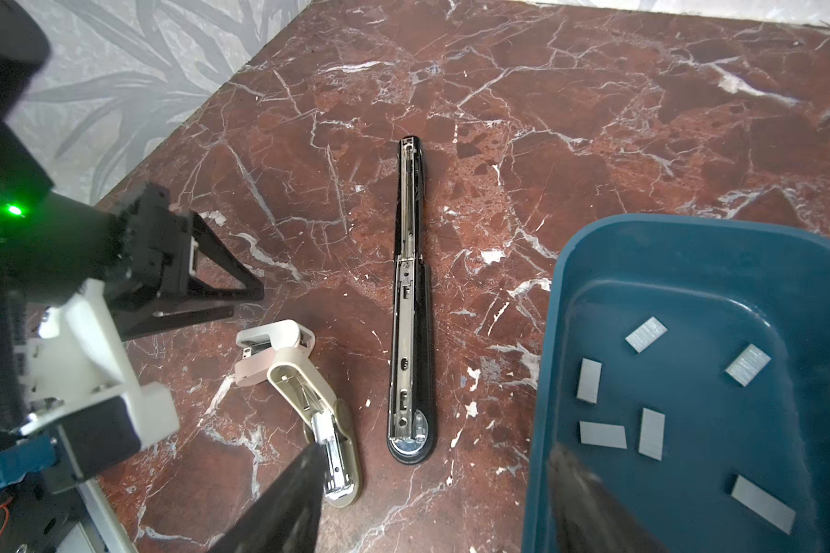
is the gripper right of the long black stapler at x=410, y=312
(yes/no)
Yes
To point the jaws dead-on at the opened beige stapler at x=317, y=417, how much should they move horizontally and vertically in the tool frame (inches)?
Left: 3.3 inches; down: 4.1 inches
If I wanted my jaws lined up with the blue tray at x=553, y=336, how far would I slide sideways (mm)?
Right: 71 millimeters
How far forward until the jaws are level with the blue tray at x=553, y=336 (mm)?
84 millimeters
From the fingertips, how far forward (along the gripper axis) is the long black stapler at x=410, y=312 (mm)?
150 millimeters
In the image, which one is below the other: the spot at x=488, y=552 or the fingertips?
The spot at x=488, y=552
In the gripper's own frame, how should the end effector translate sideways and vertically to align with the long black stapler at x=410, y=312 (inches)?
Left: 0.6 inches; down: 1.8 inches
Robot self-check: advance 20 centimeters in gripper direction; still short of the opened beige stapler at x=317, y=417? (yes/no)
No
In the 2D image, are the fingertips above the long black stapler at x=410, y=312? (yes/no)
No
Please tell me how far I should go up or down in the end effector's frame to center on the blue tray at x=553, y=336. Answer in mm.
Down: 21 millimeters
